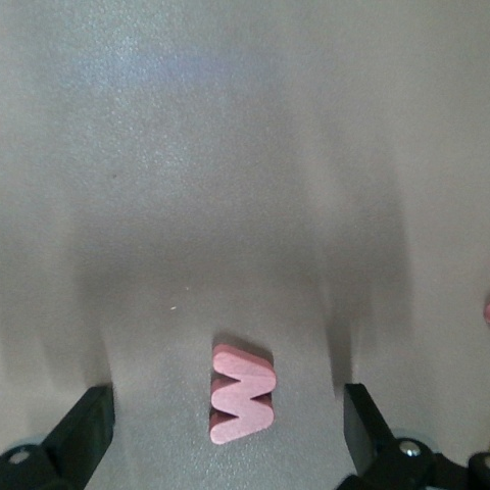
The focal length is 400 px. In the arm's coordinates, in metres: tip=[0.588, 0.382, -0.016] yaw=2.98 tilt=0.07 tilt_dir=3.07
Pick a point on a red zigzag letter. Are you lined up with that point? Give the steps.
Red zigzag letter: at (243, 394)
Where the gripper would land: (228, 390)
Offset right in the picture: about 0.006 m
Offset up in the picture: about 0.008 m
Picture right, in the arm's axes = (cos(yaw), sin(yaw)) = (cos(2.98), sin(2.98)) = (-0.987, 0.161)
Picture up, in the arm's axes = (-sin(yaw), cos(yaw)) = (-0.161, -0.987)
Move = offset right * picture right + offset up * picture up = 0.006 * (-0.987, 0.161) + 0.008 * (-0.161, -0.987) = (-0.007, -0.007) m
New position = tip + move = (0.588, 0.382) + (-0.007, -0.007) = (0.581, 0.375) m
Length of the move = sqrt((-0.007)^2 + (-0.007)^2) = 0.010 m
Lined up (within 0.02 m)? 0.010 < 0.02, so yes
